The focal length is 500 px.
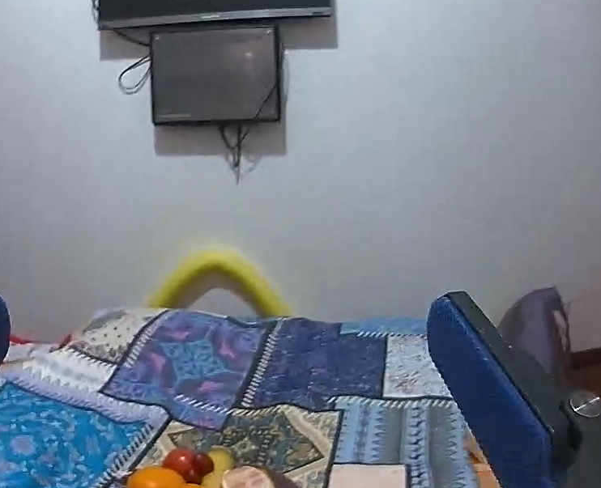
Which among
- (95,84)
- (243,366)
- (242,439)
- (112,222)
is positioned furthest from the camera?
(112,222)

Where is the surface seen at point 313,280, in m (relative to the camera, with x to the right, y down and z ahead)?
(0.044, 0.118, 1.622)

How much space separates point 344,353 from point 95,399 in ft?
1.279

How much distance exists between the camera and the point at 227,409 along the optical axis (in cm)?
70.9

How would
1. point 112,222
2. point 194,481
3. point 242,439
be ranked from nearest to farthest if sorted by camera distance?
point 194,481, point 242,439, point 112,222

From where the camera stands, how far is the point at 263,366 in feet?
2.639

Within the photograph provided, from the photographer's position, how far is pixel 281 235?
5.191ft

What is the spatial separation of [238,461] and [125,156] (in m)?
1.179

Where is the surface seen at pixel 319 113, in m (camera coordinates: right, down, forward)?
(0.062, -0.391, 1.485)

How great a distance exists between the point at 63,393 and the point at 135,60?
1127mm

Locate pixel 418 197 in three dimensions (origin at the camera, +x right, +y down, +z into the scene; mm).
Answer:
(374, -136, 1555)

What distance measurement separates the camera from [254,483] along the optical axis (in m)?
0.453

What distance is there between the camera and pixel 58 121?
1.475m

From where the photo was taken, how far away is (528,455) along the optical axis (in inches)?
3.47

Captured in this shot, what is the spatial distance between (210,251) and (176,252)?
0.109m

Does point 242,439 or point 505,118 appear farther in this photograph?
point 505,118

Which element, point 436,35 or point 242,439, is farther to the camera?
point 436,35

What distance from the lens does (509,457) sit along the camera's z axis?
0.095m

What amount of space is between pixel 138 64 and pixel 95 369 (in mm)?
1063

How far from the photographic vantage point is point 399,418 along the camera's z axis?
0.672m

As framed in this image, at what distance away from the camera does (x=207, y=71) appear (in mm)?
1373

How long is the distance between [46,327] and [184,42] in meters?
1.131

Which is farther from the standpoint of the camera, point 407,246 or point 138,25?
point 407,246
